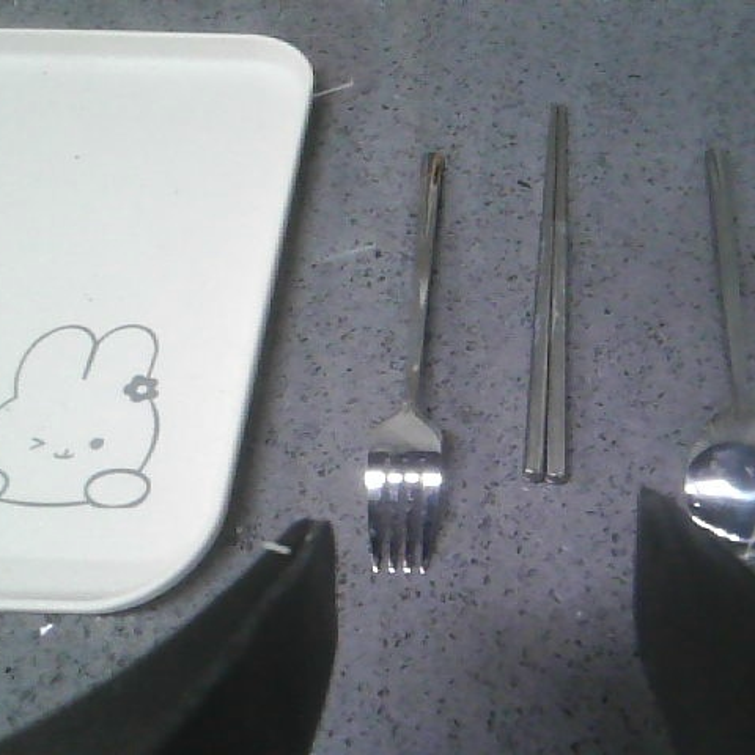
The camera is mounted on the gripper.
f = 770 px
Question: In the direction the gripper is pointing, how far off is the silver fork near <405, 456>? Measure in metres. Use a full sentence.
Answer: The axial distance from the jaws to the silver fork near <405, 456> is 0.133 metres.

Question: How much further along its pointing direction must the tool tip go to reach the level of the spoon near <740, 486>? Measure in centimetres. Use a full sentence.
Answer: Projected onto the approach axis, the distance from the fingertips to the spoon near <740, 486> comes to 12.7 centimetres.

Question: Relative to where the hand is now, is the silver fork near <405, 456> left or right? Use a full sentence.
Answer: Measured against the claw, the silver fork near <405, 456> lies left.

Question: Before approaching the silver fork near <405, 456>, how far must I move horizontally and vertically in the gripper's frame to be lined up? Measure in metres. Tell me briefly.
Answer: You'd move 0.027 metres left and 0.051 metres down.

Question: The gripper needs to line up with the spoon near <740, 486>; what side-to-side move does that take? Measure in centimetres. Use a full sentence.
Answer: Lining my fingers up with the spoon near <740, 486> takes a sideways move of 8.3 centimetres right.

